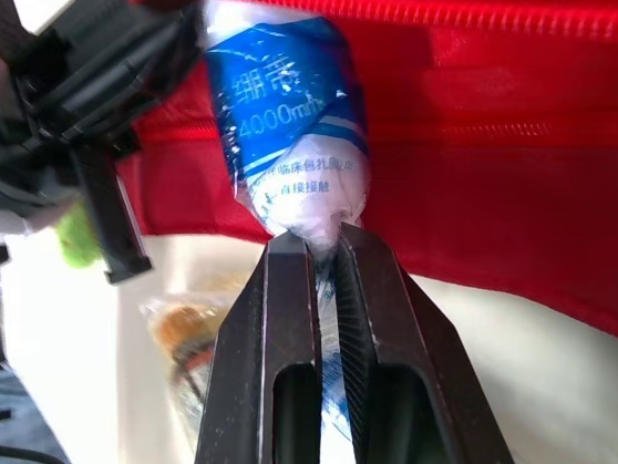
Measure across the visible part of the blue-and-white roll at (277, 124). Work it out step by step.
Real span: about 3.5 cm
Edges: (219, 134), (364, 110)
Apparent span = sqrt((364 - 219)^2 + (134 - 110)^2) = 147 px
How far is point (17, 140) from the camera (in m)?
0.12
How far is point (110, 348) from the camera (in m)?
0.28
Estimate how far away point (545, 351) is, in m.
0.11
